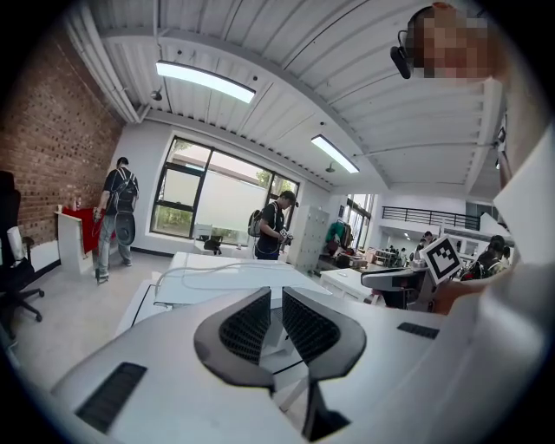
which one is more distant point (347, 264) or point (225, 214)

point (347, 264)

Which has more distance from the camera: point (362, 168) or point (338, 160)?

point (362, 168)

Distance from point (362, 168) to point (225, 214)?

351cm

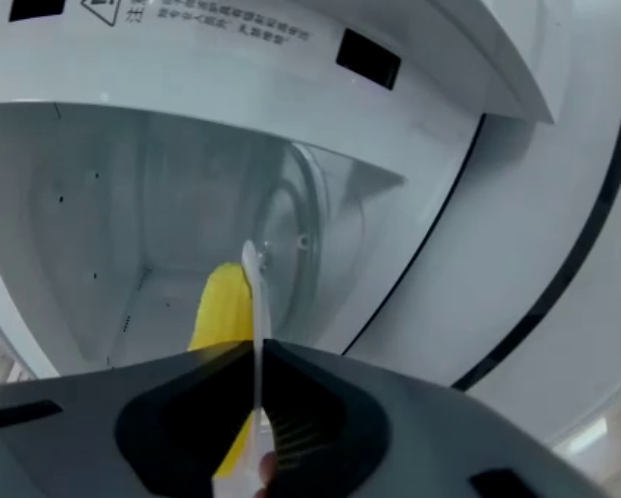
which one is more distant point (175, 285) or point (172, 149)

point (175, 285)

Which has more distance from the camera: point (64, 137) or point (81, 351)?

point (81, 351)

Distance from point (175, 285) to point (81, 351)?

22cm

